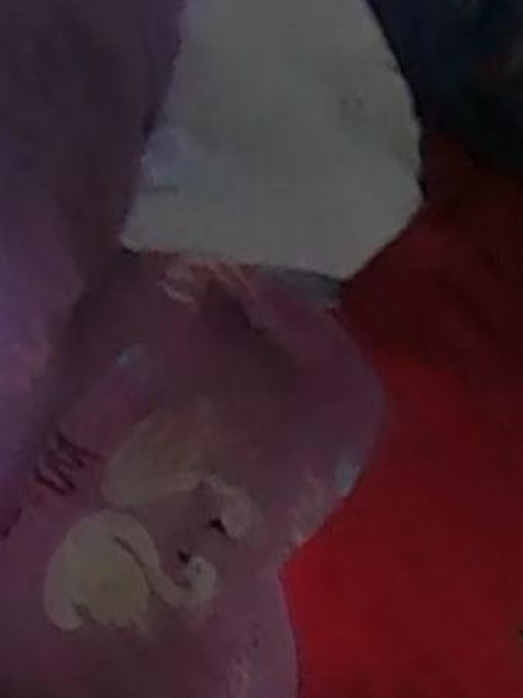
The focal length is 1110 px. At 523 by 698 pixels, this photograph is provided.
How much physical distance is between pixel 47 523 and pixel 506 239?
2.079ft

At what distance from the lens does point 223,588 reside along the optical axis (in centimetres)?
99.3

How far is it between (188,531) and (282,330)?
269 millimetres

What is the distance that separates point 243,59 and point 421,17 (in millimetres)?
244

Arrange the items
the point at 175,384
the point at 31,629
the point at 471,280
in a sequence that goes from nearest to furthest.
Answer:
the point at 31,629
the point at 175,384
the point at 471,280

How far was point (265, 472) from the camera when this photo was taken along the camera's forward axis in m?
1.071

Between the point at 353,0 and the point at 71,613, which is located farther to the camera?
the point at 353,0

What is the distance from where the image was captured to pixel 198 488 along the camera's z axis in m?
1.030

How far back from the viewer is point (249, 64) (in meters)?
1.379

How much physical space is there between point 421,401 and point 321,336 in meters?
0.125

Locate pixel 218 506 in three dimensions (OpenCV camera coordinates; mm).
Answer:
(-39, 145, 1017)

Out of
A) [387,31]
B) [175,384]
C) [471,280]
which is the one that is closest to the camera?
[175,384]

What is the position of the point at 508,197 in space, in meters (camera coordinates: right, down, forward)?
(0.280, -0.172, 1.318)

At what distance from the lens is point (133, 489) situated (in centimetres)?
102.2

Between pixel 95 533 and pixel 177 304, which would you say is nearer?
pixel 95 533

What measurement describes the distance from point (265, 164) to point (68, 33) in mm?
333

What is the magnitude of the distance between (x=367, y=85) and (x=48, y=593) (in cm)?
85.8

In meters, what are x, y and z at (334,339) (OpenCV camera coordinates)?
(0.077, -0.009, 1.197)

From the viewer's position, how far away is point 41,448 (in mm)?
1009

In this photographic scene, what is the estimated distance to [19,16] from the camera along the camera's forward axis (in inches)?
38.38

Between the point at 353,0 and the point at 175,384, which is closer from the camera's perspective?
the point at 175,384

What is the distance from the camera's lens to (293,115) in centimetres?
142.1

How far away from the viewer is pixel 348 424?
114.9 cm
